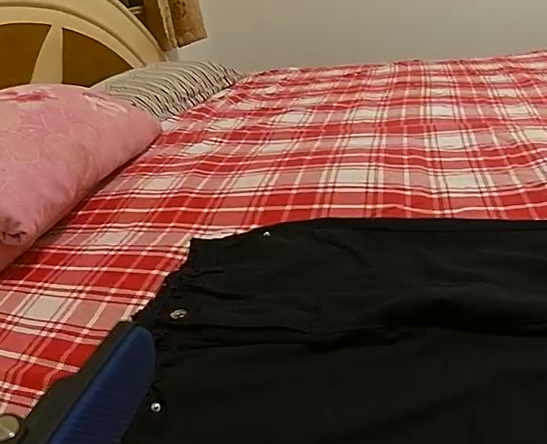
Q1. the depth at the spot at (475, 15) in m?
A1. About 2.03 m.

Q2. Compare the depth of the spot at (405, 40) and the spot at (152, 104); which is closer to the camera?
A2. The spot at (152, 104).

Q3. Figure out whether the spot at (43, 32) or the spot at (463, 57) is nearer the camera.
A3. The spot at (43, 32).

Q4. how far away is the spot at (475, 15) from the spot at (43, 32)
[m]
A4. About 1.92 m.

Q5. How far away from the viewer does the spot at (191, 250) sit in m?
A5. About 0.58 m.

Q6. i need the depth for the spot at (371, 413)
[m]
A6. About 0.32 m.

